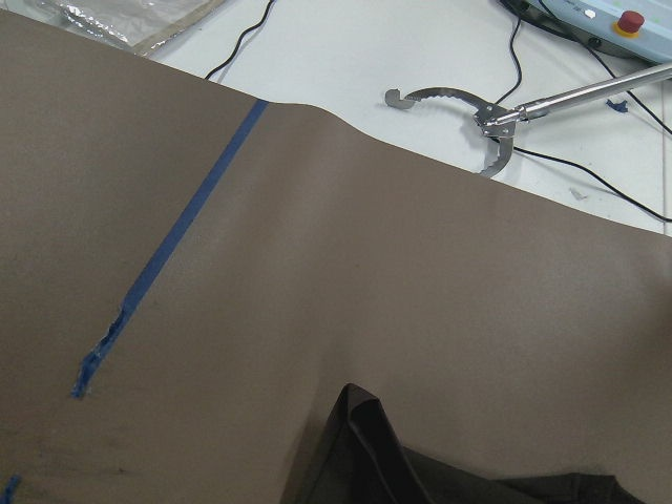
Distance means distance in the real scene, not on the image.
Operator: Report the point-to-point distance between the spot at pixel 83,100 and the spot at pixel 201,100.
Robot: That's roughly 89 millimetres.
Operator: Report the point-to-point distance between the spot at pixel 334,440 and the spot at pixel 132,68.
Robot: That's roughly 333 millimetres.
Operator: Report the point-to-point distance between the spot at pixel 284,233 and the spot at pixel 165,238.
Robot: That's roughly 79 millimetres.
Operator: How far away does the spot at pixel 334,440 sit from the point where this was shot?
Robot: Its depth is about 272 millimetres.
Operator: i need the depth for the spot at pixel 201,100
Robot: Somewhere near 393 millimetres.
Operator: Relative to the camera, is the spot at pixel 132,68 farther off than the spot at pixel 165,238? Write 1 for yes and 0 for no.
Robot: 1
